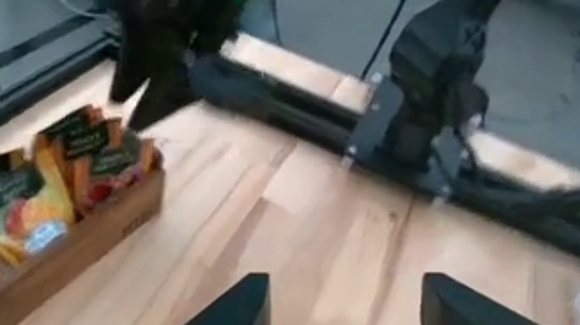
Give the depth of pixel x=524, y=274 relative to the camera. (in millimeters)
564 mm
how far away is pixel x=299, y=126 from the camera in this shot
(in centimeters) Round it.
65 cm
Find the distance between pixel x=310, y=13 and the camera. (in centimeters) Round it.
311 cm
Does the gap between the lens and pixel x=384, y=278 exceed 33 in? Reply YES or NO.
NO
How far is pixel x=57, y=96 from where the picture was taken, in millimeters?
607 mm
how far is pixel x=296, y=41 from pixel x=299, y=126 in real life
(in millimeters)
2215 mm
